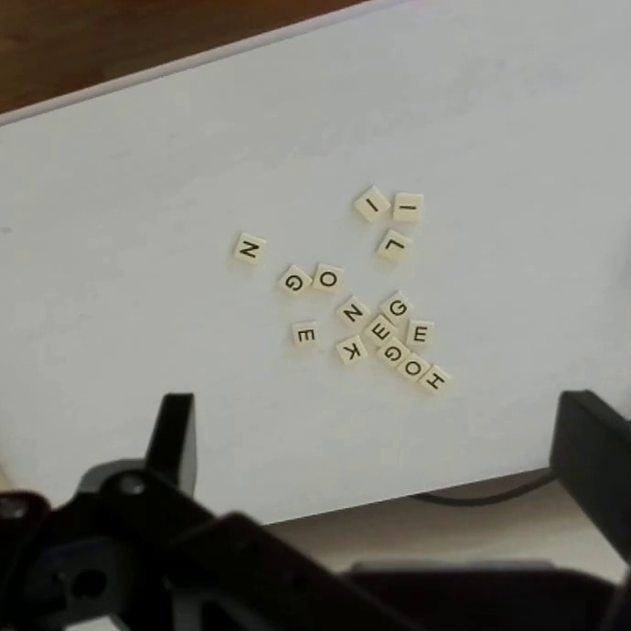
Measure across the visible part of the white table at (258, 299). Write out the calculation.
Physical size ≈ 35.8 cm
Edges: (209, 56), (303, 516)
Apparent size = √((303 − 209)² + (516 − 56)²) = 470 px
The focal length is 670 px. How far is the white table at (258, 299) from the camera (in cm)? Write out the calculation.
Depth = focal length × physical size ÷ apparent size = 670 × 35.8 ÷ 470 = 51.0 cm
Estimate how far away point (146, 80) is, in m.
0.428
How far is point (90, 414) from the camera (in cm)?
52.5
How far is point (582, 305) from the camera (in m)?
0.474
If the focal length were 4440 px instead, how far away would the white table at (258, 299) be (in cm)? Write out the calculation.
Depth = focal length × physical size ÷ apparent size = 4440 × 35.8 ÷ 470 = 338.2 cm
